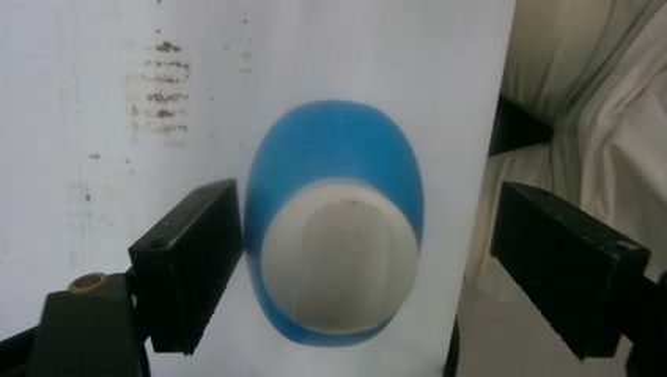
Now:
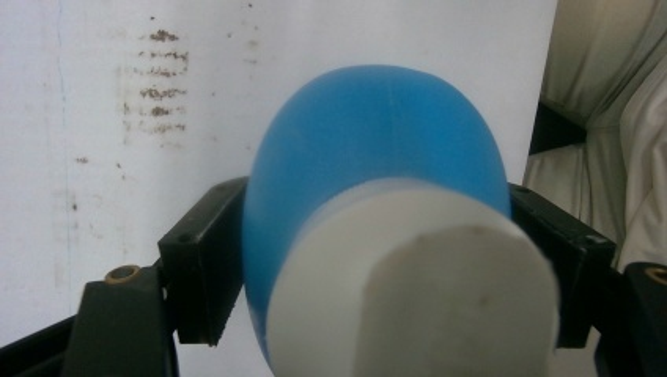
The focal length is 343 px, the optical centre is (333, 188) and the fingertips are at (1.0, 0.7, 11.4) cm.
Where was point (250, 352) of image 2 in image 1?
[245, 327]
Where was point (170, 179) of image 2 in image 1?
[174, 174]
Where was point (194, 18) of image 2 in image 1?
[195, 31]
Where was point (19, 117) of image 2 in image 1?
[38, 117]
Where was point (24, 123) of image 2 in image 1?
[43, 123]
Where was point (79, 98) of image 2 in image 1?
[92, 101]
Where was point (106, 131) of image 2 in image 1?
[116, 130]
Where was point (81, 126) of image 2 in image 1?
[93, 126]
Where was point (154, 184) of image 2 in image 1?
[160, 178]
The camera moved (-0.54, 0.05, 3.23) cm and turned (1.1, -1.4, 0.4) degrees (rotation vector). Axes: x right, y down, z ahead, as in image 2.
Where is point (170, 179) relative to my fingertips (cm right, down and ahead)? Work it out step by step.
Same point in image 1: (174, 174)
Lens distortion: small
Corrected for the turn = (174, 174) rotated by (-1.1, 1.4, -0.4) degrees = (184, 182)
Parallax in x = 184 - 170 = 14 px
Pixels from centre = 184 - 333 = -149 px
Depth = (focal length * move right - pixels from centre * move ahead) / parallax = (343 * (-0.54) - (-149) * 3.23) / 14 = (-185.22 - (-481.27)) / 14 = 296.05 / 14 = 21.1 cm
Right of the camera = (x - centre x) * depth / focal length = (170 - 333) * 21.1 / 343 = -10.0 cm
Down from the camera = (y - centre y) * depth / focal length = (179 - 188) * 21.1 / 343 = -0.6 cm
Offset = (right, down, depth) - fingertips = (-10.0, -0.6, 21.1) - (1.0, 0.7, 11.4) = (-11.0, -1.3, 9.7) cm
If I closed now, would that point be between the fingertips? no
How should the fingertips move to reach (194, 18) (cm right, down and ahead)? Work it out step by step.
Same point in image 1: (195, 31)
Lens distortion: small
Corrected for the turn = (195, 31) rotated by (-1.1, 1.4, -0.4) degrees = (205, 41)
Parallax in y = 41 - 18 = 23 px
Pixels from centre = 41 - 188 = -147 px
Depth = (focal length * move down - pixels from centre * move ahead) / parallax = (343 * 0.05 - (-147) * 3.23) / 23 = (17.15 - (-474.81)) / 23 = 491.96 / 23 = 21.4 cm
Right of the camera ≈ -8.8 cm
Down from the camera ≈ -10.8 cm
Offset = (right, down, depth) - fingertips = (-8.8, -10.8, 21.4) - (1.0, 0.7, 11.4) = (-9.8, -11.5, 10.0) cm
If I closed now, would that point be between the fingertips? no
